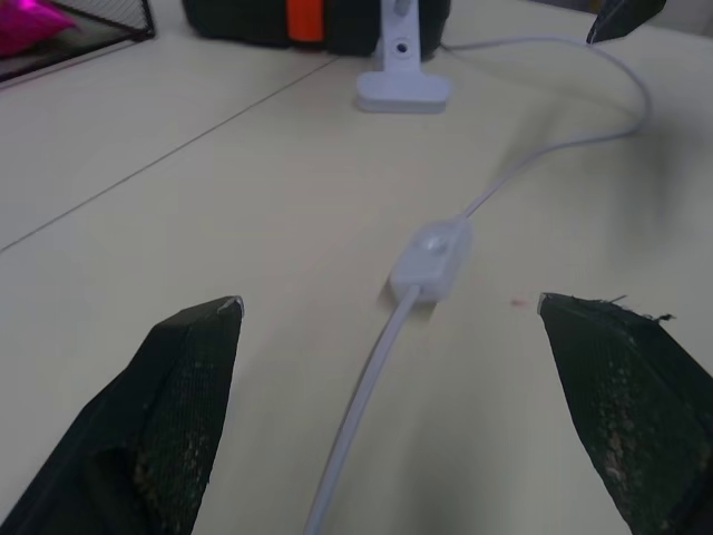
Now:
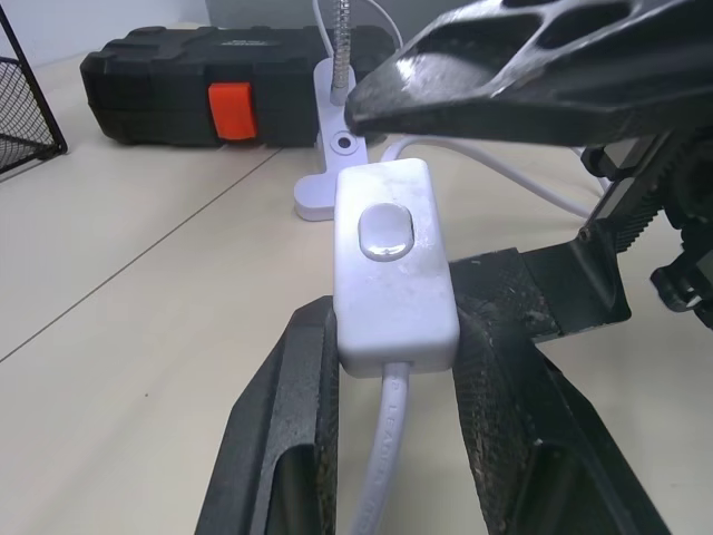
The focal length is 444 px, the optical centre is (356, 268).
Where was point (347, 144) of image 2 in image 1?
[404, 49]
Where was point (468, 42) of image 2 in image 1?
moved
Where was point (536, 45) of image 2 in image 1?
out of view
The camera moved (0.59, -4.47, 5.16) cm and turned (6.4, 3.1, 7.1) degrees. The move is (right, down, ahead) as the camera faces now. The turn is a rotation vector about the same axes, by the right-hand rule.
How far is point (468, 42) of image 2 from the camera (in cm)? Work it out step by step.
In image 1: it moved, so can't triangulate
Depth by eye: about 7.2 cm
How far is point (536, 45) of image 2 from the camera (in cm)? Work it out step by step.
In image 1: out of view, so can't triangulate
Depth by eye: about 6.5 cm
